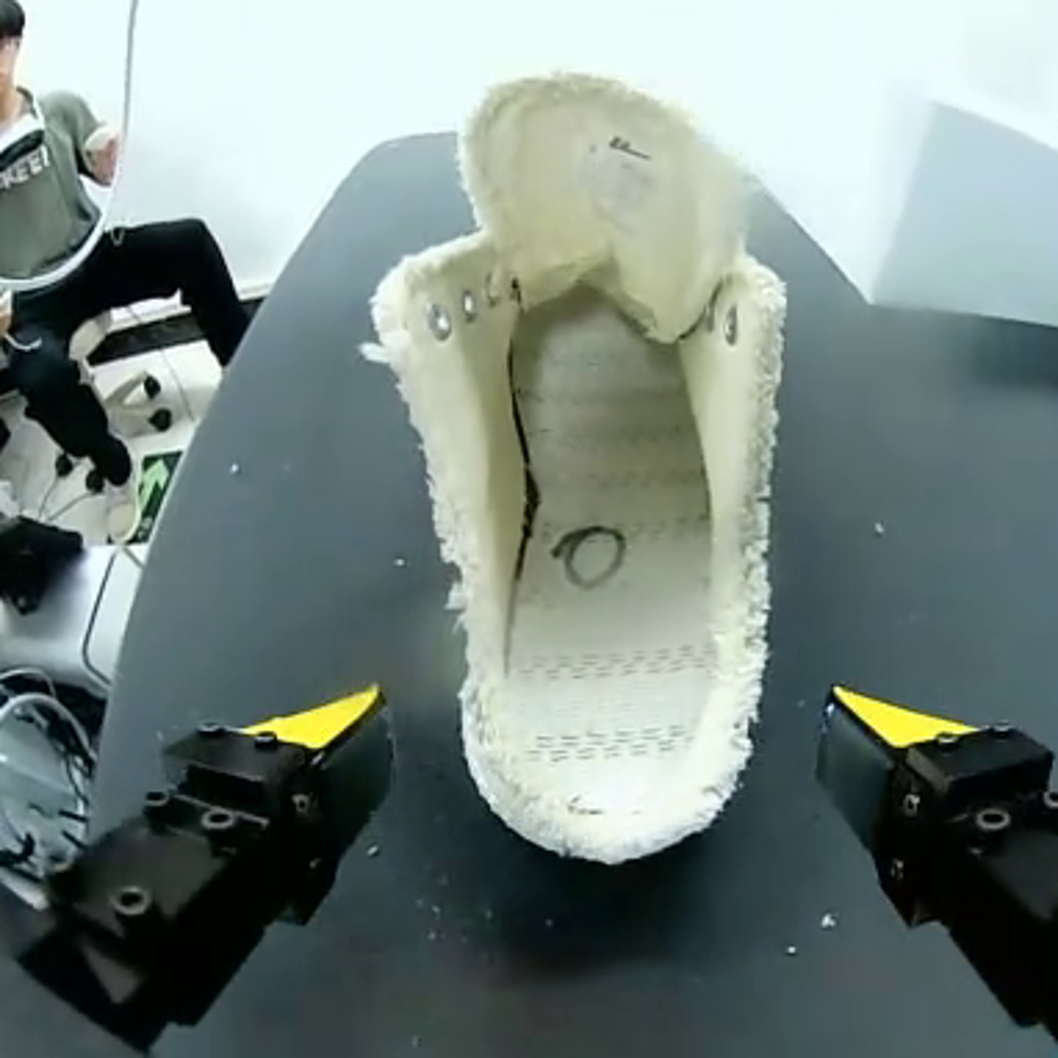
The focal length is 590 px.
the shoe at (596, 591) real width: 8.1 centimetres
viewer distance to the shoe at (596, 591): 18.2 centimetres
